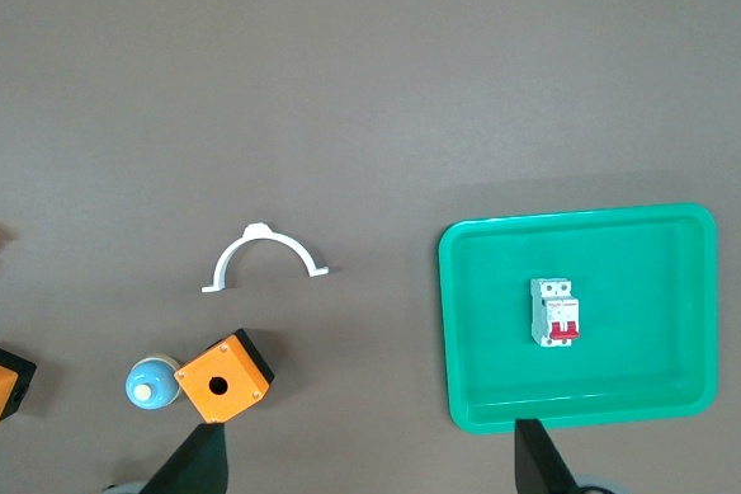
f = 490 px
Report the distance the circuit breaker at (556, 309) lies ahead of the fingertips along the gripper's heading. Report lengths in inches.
Approximately 14.7 inches.
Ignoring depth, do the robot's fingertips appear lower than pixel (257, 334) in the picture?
Yes.
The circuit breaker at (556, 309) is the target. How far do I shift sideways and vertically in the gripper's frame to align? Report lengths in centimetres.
It's 18.4 centimetres right and 4.8 centimetres down in the gripper's frame.
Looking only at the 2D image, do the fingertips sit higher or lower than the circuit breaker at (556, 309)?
In the 2D image, the fingertips appear lower than the circuit breaker at (556, 309).
